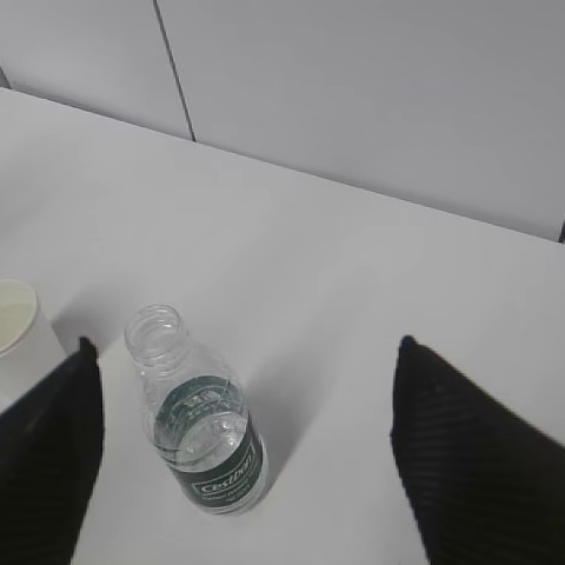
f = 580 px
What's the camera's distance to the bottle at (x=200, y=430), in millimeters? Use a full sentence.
The estimated depth of the bottle at (x=200, y=430) from the camera is 309 millimeters.

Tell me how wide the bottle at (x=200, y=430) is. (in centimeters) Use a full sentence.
A grasp on the bottle at (x=200, y=430) requires a jaw opening of about 5.5 centimeters.

